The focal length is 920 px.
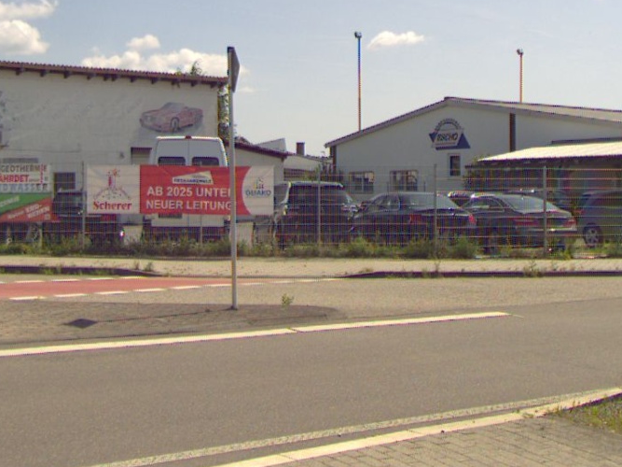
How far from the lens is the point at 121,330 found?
354 inches

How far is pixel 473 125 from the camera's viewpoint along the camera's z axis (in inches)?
1907

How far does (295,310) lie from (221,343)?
2033 mm

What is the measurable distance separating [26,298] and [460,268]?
28.8 ft

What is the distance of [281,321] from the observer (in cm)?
980

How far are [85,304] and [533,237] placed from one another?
12972 millimetres

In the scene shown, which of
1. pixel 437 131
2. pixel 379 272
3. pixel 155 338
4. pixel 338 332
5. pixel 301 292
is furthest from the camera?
pixel 437 131

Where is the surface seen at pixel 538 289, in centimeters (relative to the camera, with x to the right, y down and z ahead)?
(321, 75, 1343)

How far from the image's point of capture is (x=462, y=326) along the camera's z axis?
9816 millimetres

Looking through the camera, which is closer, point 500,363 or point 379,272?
point 500,363

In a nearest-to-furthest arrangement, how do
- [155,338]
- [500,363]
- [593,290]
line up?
1. [500,363]
2. [155,338]
3. [593,290]

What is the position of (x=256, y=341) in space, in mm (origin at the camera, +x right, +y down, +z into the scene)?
(-508, 942, 8417)

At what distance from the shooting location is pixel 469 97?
48.2m

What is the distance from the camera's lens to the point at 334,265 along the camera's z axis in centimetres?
1727

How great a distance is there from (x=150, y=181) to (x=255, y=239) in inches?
98.9

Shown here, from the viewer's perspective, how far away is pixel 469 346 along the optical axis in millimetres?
8485

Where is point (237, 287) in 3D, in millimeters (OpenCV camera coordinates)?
(-1055, 722, 12888)

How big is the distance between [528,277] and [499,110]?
3316cm

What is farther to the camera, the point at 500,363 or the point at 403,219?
the point at 403,219

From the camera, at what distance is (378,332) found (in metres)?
9.30

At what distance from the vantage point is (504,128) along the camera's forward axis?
47.0m

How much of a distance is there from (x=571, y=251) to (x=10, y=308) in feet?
42.6

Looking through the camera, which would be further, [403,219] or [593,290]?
[403,219]
